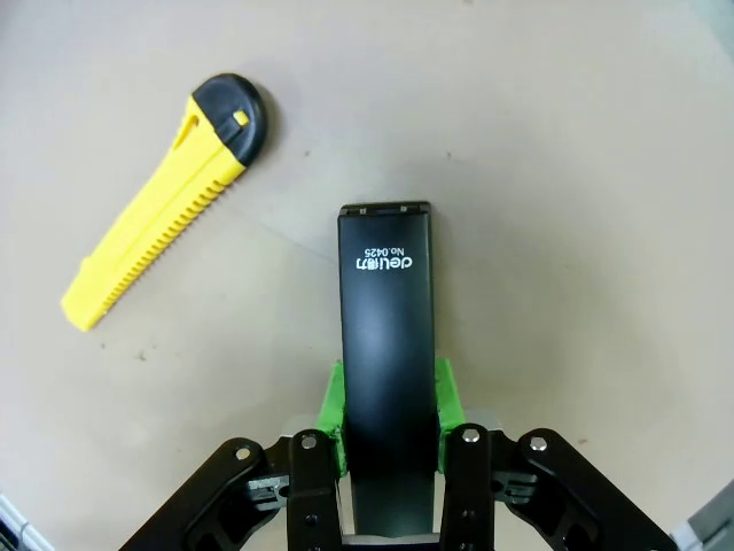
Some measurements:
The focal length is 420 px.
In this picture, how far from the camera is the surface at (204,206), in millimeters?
149 mm
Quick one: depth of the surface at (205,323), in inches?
6.6 in
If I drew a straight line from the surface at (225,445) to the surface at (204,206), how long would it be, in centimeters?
8.8 cm
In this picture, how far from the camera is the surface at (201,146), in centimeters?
13.7 cm
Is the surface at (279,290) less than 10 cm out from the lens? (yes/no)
no
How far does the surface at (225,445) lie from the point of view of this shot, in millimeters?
110 mm
